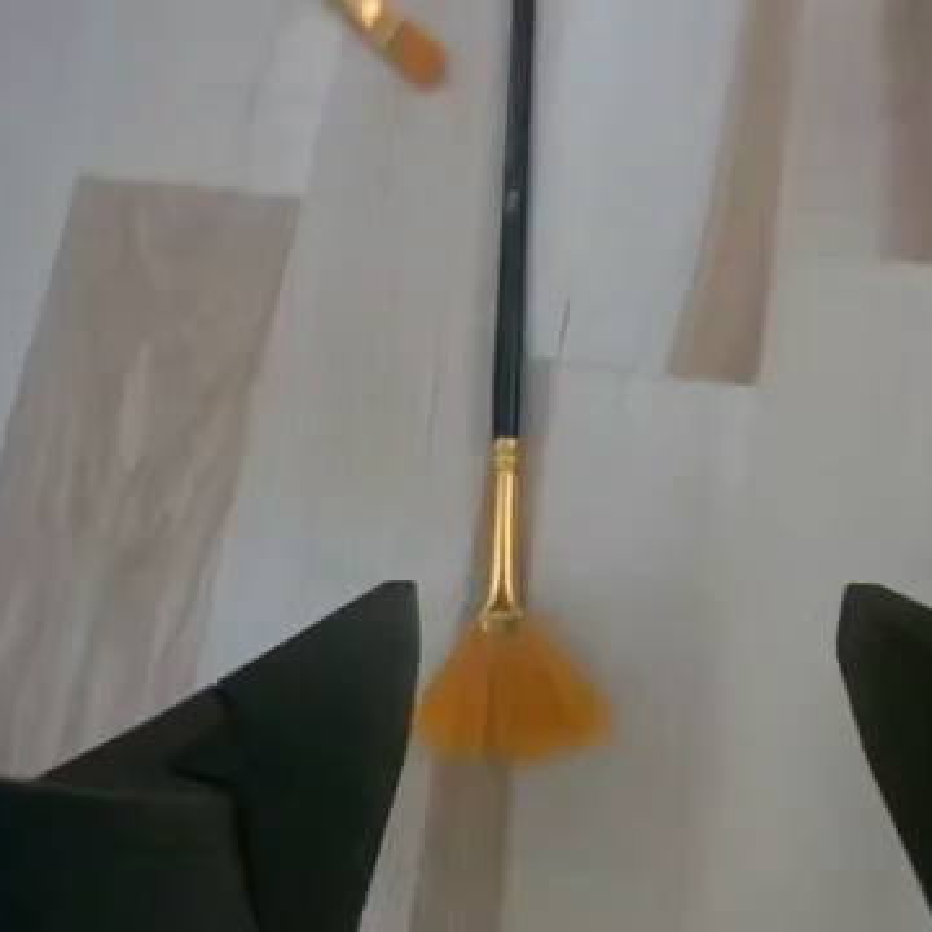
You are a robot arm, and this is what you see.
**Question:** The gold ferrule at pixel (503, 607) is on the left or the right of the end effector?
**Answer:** Left.

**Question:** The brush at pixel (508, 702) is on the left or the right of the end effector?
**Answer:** Left.

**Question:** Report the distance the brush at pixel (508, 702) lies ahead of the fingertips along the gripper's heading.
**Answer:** 0.9 in.

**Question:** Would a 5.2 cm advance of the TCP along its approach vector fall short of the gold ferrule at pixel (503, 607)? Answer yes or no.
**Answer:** No.

